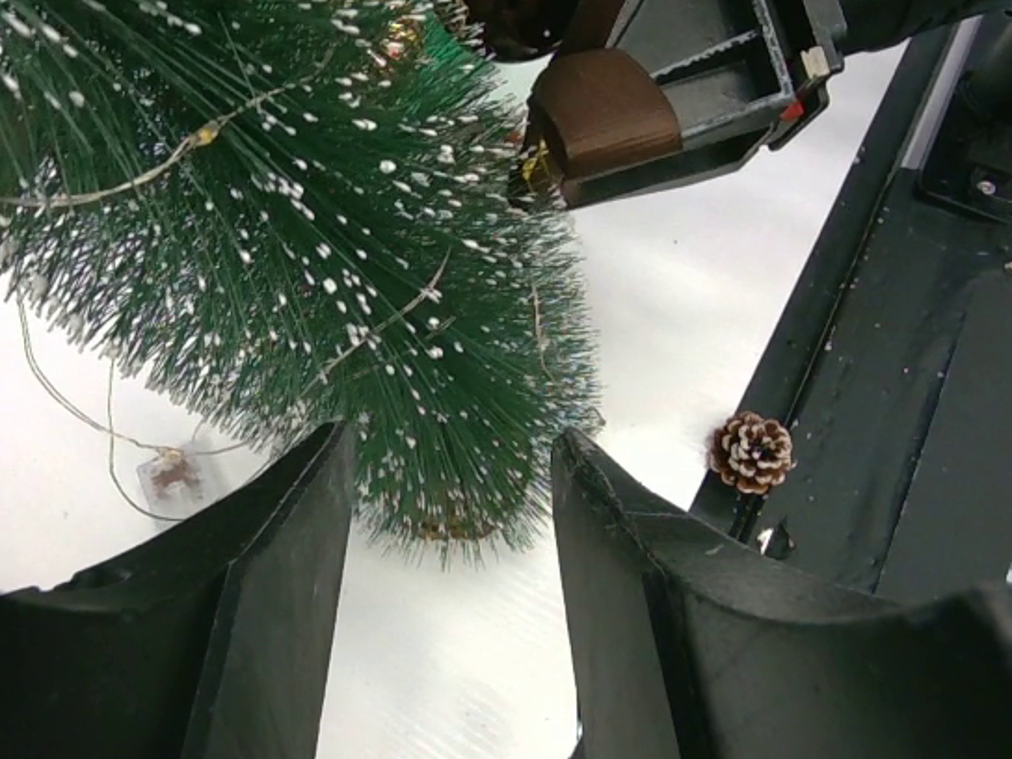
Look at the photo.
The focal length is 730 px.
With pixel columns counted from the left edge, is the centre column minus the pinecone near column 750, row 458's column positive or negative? negative
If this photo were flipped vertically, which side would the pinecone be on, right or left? right
